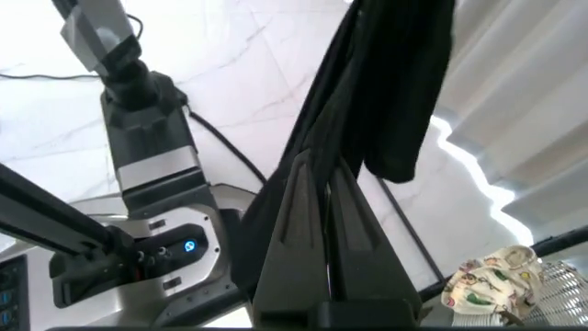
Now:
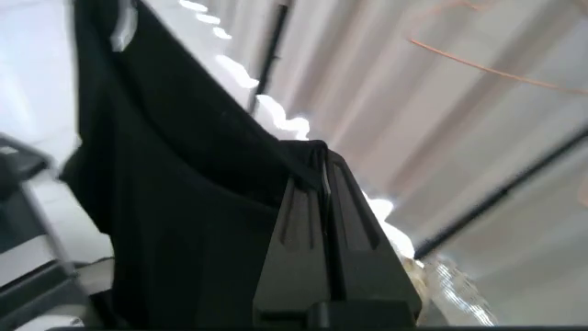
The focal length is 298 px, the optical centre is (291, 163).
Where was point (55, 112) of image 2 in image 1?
[194, 59]
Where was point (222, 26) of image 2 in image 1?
out of view
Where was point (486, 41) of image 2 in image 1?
out of view
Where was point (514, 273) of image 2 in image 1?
out of view
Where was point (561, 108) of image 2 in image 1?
out of view
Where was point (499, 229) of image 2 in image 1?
out of view
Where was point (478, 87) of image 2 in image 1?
out of view
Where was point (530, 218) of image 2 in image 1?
out of view
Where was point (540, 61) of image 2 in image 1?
out of view
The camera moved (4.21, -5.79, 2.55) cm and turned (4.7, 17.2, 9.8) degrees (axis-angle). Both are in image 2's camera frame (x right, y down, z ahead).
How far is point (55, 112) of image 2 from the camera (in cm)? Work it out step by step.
In image 1: (194, 59)
Lens distortion: small
Without the rotation = (194, 59) rotated by (-4.7, -17.2, -9.8) degrees = (67, 99)
Shift in y = 99 − 112 = -13 px
Pixels from centre = 99 − 163 = -64 px
Depth = (focal length × move down − pixels from centre × move ahead) / shift = (298 × (-5.79) − (-64) × 2.55) / (-13) = (-1725.42 − (-163.2)) / (-13) = -1562.22 / (-13) = 120.2 cm
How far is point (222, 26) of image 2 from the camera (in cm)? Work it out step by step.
In image 1: out of view, so can't triangulate
Estimated depth ≈ 161.4 cm
